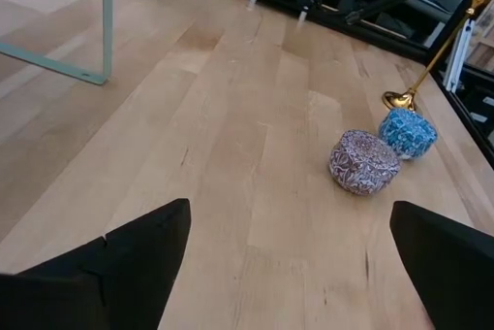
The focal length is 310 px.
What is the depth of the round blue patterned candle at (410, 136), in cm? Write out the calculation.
True span ≈ 6.2 cm
Opposite edges: (388, 114), (425, 151)
Span in pixels = √((425 − 388)² + (151 − 114)²) = 52 px
Depth = focal length × true span / span in pixels = 310 × 6.2 / 52 = 37.0 cm
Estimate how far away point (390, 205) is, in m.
0.317
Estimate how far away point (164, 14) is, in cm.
47.3
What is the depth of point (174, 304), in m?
0.186
